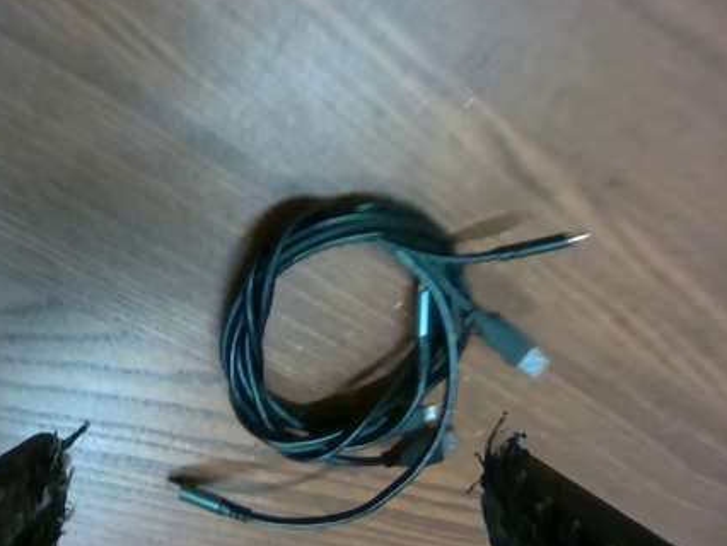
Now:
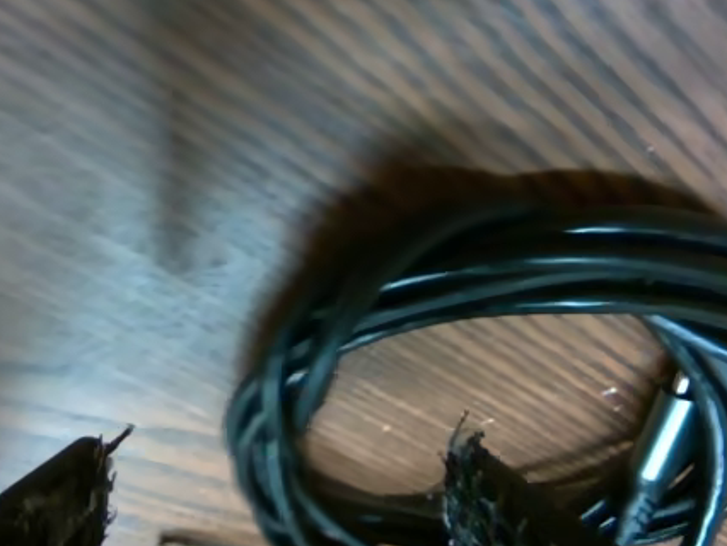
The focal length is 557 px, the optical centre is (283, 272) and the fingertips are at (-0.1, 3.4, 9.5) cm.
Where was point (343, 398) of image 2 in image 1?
[274, 328]
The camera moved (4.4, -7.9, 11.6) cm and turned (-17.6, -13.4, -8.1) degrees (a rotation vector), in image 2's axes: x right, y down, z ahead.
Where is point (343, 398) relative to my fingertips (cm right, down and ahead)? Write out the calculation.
In image 1: (274, 328)
Lens distortion: small
Without the rotation = (274, 328) rotated by (17.6, 13.4, 8.1) degrees = (412, 162)
Shift in y = 162 − 398 = -236 px
Pixels from centre = 162 − 272 = -110 px
Depth = (focal length × move down − pixels from centre × move ahead) ÷ shift = (557 × (-7.9) − (-110) × 11.6) ÷ (-236) = (-4400.3 − (-1276)) ÷ (-236) = -3124.3 ÷ (-236) = 13.2 cm
Right of the camera = (x − centre x) × depth ÷ focal length = (343 − 283) × 13.2 ÷ 557 = 1.4 cm
Down from the camera = (y − centre y) × depth ÷ focal length = (398 − 272) × 13.2 ÷ 557 = 3.0 cm
Offset = (right, down, depth) − fingertips = (1.4, 3.0, 13.2) − (-0.1, 3.4, 9.5) = (1.5, -0.4, 3.7) cm
Between the fingers? no
